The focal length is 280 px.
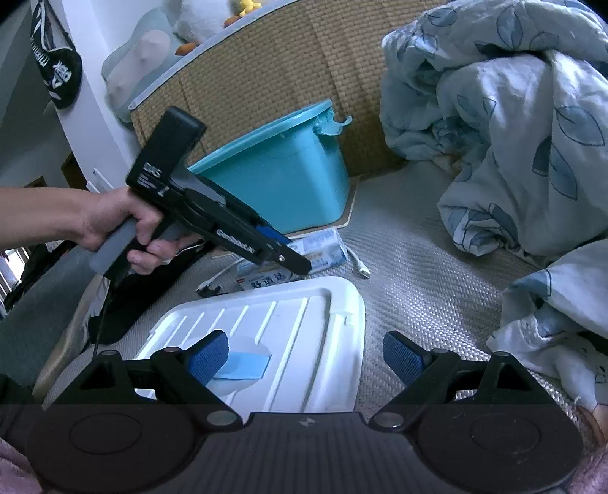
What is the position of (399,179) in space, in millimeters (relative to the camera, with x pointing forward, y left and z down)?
(410, -150, -143)

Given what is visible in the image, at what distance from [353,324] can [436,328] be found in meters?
0.059

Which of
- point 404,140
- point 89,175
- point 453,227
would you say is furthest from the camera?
point 89,175

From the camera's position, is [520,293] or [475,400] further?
[520,293]

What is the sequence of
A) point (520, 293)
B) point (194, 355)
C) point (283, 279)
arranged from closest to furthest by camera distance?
point (194, 355) < point (520, 293) < point (283, 279)

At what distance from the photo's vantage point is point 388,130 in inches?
16.04

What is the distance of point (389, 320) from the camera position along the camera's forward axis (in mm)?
198

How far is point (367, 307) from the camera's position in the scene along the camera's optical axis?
0.224m

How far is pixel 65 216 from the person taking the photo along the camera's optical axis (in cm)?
19.5

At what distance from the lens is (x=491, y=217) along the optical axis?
0.199 metres

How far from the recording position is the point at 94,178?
0.704 meters

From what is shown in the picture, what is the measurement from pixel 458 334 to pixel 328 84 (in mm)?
517

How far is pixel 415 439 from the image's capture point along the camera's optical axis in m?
0.047

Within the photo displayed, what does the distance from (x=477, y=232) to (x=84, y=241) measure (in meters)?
0.361

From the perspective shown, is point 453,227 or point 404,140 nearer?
point 453,227

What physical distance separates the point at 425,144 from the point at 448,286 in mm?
245

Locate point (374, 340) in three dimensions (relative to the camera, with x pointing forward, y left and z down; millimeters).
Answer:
(193, -50, 50)

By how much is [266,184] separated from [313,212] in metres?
0.074

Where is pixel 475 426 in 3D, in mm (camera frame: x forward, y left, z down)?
(46, -37, 34)

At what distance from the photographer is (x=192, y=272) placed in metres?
0.474

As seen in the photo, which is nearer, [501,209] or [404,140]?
[501,209]

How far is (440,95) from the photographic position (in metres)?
0.243

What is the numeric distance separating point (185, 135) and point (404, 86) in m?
0.329
